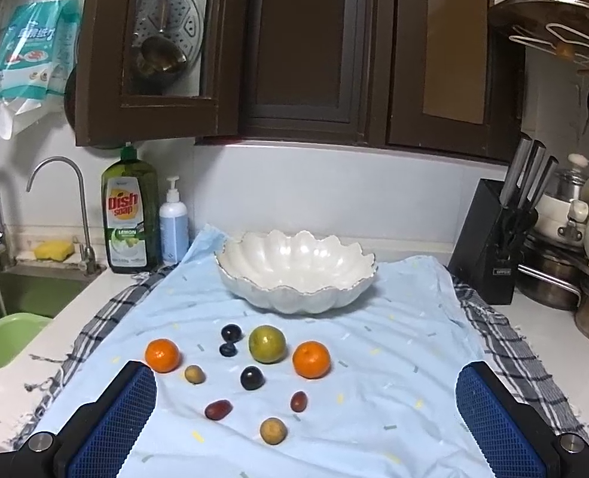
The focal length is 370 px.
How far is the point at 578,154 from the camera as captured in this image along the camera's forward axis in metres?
0.601

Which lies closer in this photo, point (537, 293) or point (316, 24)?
point (537, 293)

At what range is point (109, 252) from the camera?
67.5 cm

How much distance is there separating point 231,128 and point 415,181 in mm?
403

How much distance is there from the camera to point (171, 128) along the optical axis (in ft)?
1.971

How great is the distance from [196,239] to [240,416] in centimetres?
46.7

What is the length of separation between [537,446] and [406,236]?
0.764 metres

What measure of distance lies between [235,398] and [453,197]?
2.080 feet

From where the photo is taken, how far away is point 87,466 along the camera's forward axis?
2.44 inches

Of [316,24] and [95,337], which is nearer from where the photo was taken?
[95,337]

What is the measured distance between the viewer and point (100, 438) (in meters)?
0.070

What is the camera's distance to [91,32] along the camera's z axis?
0.426 meters

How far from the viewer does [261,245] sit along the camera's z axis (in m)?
0.746

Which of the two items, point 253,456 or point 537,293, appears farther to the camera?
point 537,293

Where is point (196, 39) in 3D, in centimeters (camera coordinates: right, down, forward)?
(-19.8, -40.1, 64.2)

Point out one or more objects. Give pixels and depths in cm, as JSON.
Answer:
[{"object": "white scalloped bowl", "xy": [294, 268], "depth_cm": 73.6}, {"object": "knife block", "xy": [493, 231], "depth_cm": 59.6}, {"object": "green apple", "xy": [267, 343], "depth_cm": 44.3}, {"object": "light blue cloth", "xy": [349, 446], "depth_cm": 31.6}]

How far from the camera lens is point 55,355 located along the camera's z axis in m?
0.414

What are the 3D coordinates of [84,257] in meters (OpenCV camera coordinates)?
(-0.442, 0.036, 0.685)
